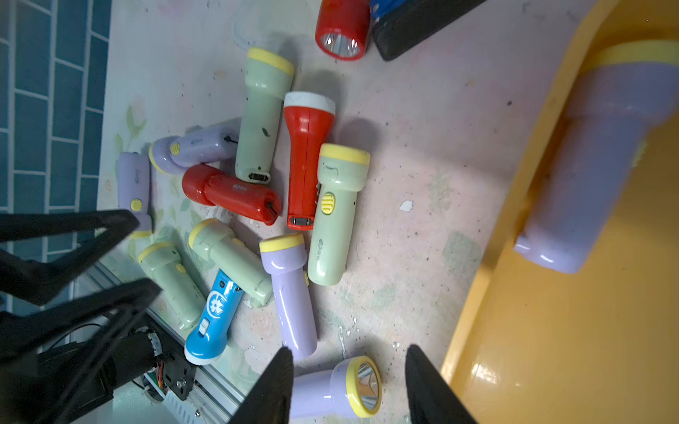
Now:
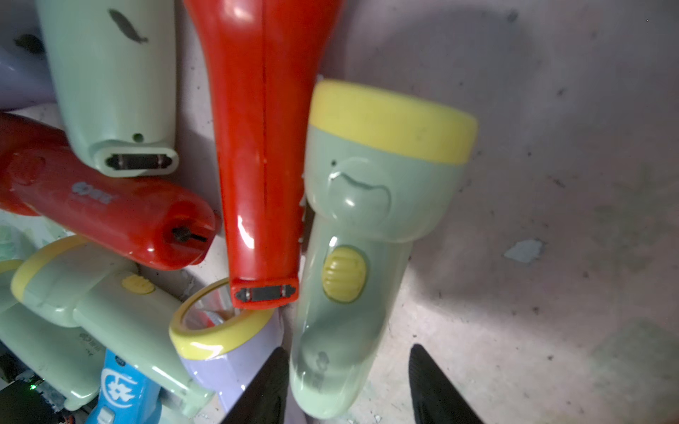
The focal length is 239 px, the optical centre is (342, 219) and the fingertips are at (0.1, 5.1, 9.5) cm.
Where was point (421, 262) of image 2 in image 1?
[368, 216]
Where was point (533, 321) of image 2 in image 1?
[416, 240]
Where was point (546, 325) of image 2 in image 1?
[422, 241]
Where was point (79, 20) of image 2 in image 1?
[252, 131]
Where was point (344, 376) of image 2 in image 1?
[329, 249]
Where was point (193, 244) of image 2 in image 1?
[272, 212]
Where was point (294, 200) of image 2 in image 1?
[314, 184]
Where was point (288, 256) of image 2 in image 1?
[310, 207]
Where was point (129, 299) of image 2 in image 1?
[235, 246]
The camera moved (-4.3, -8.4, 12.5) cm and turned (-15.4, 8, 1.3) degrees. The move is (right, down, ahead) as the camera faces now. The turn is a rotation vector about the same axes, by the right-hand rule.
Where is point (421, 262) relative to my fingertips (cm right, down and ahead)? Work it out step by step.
Same point in image 1: (368, 216)
Lens distortion: small
Corrected for the turn = (368, 216) rotated by (15.4, -8, -1.3) degrees = (334, 150)
Parallax in y = 150 − 262 = -112 px
Pixels from centre = 150 − 219 = -69 px
Depth = (focal length × move down − pixels from centre × move ahead) / parallax = (239 × (-8.4) − (-69) × 12.5) / (-112) = (-2007.6 − (-862.5)) / (-112) = -1145.1 / (-112) = 10.2 cm
Right of the camera ≈ 3.4 cm
Down from the camera ≈ 1.7 cm
Offset = (right, down, depth) − fingertips = (3.4, 1.7, 10.2) − (0.1, 5.1, 9.5) = (3.3, -3.4, 0.7) cm
Would closing now pinch that exact spot? no
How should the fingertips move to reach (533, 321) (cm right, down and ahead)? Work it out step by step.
Same point in image 1: (416, 240)
Lens distortion: small
Corrected for the turn = (416, 240) rotated by (15.4, -8, -1.3) degrees = (381, 174)
Parallax in x = 381 − 533 = -152 px
Pixels from centre = 381 − 342 = 39 px
Depth = (focal length × move right − pixels from centre × move ahead) / parallax = (239 × (-4.3) − 39 × 12.5) / (-152) = (-1027.7 − 487.5) / (-152) = -1515.2 / (-152) = 10.0 cm
Right of the camera ≈ 8.0 cm
Down from the camera ≈ 4.0 cm
Offset = (right, down, depth) − fingertips = (8.0, 4.0, 10.0) − (0.1, 5.1, 9.5) = (7.9, -1.1, 0.5) cm
Would closing now pinch that exact spot? no
